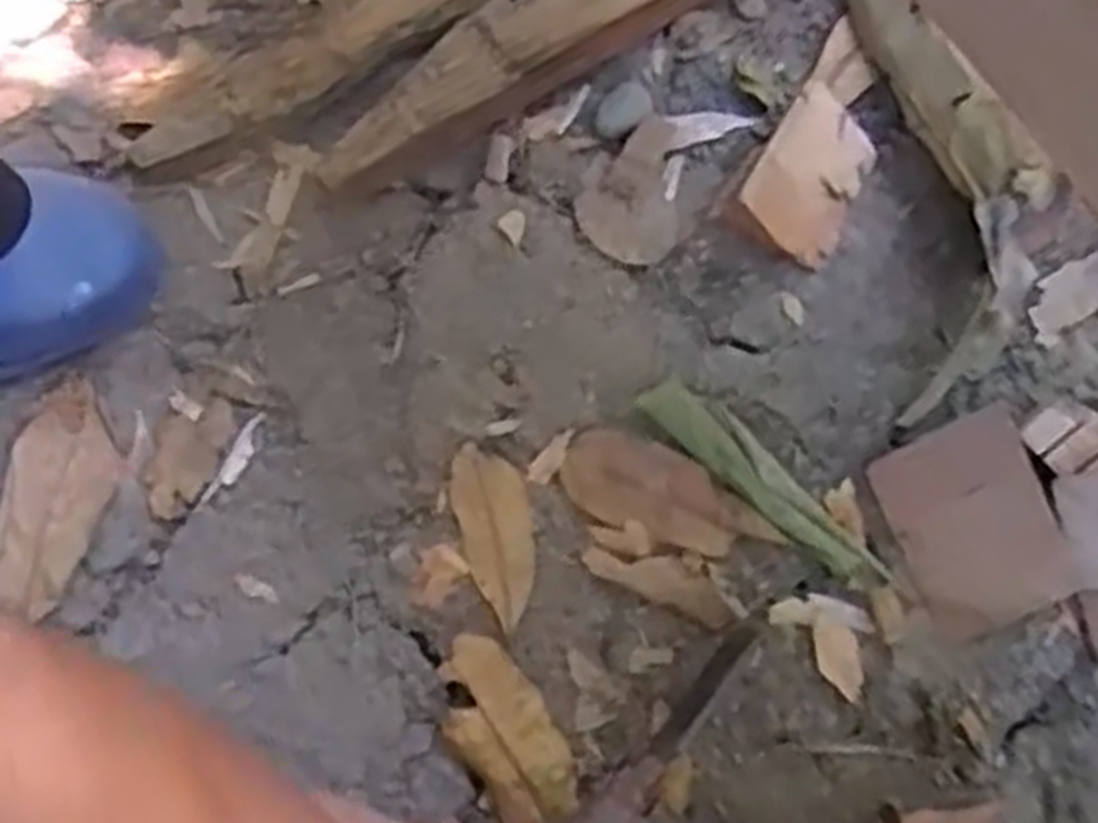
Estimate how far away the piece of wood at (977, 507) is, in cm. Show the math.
Opposite edges: (934, 430), (1020, 621)
Real span ≈ 10.4 cm
Apparent span = √((1020 − 934)² + (621 − 430)²) = 209 px
Focal length ≈ 1200 px
Distance = focal length × real span / apparent span = 1200 × 10.4 / 209 = 59.7 cm
